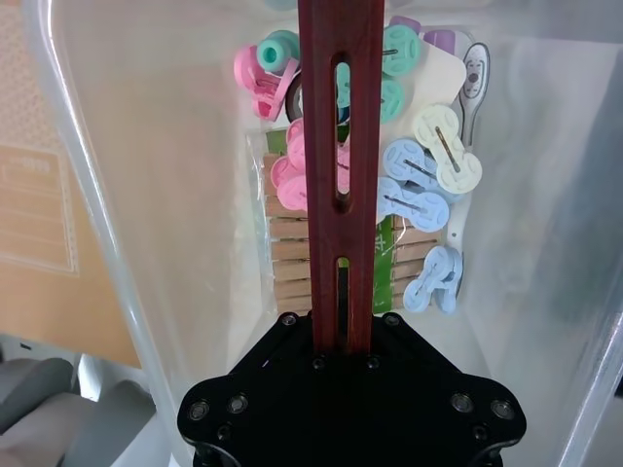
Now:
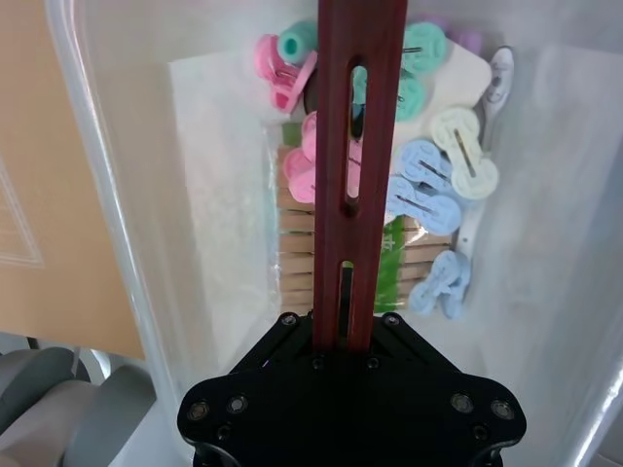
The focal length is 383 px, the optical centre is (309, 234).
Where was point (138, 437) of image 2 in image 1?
[134, 448]
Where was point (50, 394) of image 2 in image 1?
[47, 404]
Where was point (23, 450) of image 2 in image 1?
[23, 452]
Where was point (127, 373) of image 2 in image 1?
[126, 388]
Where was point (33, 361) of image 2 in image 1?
[35, 370]
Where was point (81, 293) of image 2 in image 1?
[107, 302]
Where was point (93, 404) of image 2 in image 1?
[95, 412]
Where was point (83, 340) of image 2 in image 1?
[96, 348]
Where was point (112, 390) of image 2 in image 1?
[111, 404]
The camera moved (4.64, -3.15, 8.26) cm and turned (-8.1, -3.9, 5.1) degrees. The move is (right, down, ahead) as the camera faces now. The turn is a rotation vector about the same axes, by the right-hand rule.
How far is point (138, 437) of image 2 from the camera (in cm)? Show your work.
Same point in image 1: (134, 448)
Lens distortion: small
Without the rotation = (134, 448) rotated by (8.1, 3.9, -5.1) degrees = (190, 389)
Shift in x = 190 - 138 = 52 px
Pixels from centre = 190 - 309 = -119 px
Depth = (focal length * move right - pixels from centre * move ahead) / shift = (383 * 4.64 - (-119) * 8.26) / 52 = (1777.12 - (-982.94)) / 52 = 2760.06 / 52 = 53.1 cm
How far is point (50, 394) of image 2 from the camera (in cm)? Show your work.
Same point in image 1: (47, 404)
Lens distortion: small
Without the rotation = (47, 404) rotated by (8.1, 3.9, -5.1) degrees = (108, 356)
Shift in x = 108 - 50 = 58 px
Pixels from centre = 108 - 309 = -201 px
Depth = (focal length * move right - pixels from centre * move ahead) / shift = (383 * 4.64 - (-201) * 8.26) / 58 = (1777.12 - (-1660.26)) / 58 = 3437.38 / 58 = 59.3 cm
